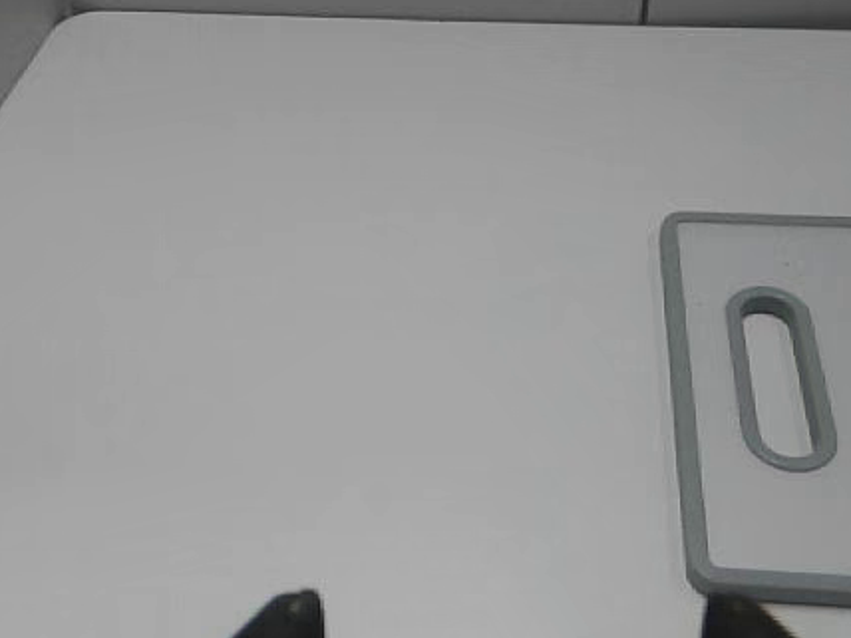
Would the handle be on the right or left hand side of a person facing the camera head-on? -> left
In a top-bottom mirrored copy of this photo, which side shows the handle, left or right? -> right
